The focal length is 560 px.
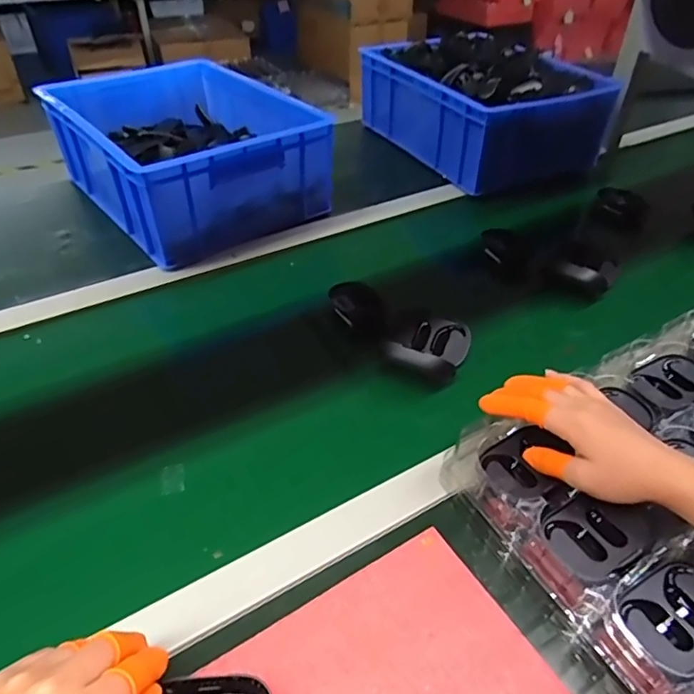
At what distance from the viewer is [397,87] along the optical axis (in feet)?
3.306

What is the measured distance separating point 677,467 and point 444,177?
672 millimetres

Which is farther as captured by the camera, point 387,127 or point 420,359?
point 387,127

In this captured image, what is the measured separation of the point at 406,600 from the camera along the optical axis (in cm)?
42.2

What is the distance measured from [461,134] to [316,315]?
425 mm

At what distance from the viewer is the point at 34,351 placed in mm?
646

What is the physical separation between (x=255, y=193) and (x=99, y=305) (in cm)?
25.5

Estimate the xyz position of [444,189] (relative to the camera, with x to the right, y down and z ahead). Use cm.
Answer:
(16.4, -26.5, 93.9)

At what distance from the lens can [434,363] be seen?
0.574 metres

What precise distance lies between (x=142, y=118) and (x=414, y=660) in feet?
3.058

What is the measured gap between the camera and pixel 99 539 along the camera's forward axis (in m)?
0.598

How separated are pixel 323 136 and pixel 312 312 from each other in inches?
10.52

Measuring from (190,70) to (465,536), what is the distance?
914 mm

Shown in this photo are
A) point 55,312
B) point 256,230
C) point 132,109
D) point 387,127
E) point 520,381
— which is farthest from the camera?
point 387,127

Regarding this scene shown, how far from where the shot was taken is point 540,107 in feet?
2.773

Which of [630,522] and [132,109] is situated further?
[132,109]

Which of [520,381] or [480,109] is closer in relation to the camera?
[520,381]

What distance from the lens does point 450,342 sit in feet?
2.081

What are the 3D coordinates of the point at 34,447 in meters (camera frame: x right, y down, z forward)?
(-0.322, 0.103, 0.581)

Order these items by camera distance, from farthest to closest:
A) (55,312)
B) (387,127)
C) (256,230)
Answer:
(387,127) > (256,230) > (55,312)

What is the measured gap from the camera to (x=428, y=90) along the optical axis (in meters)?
0.943

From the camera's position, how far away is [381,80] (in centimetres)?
103.6

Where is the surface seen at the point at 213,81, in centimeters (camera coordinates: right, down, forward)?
(-23.8, -47.4, 100.4)
